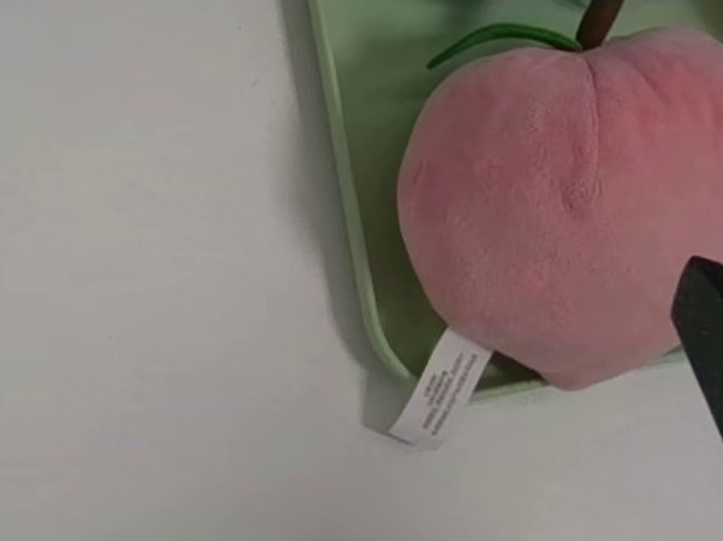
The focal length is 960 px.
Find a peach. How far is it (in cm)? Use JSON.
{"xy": [582, 207], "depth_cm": 26.4}
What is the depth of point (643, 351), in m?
0.29
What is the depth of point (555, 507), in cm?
34.5
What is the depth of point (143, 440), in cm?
31.0
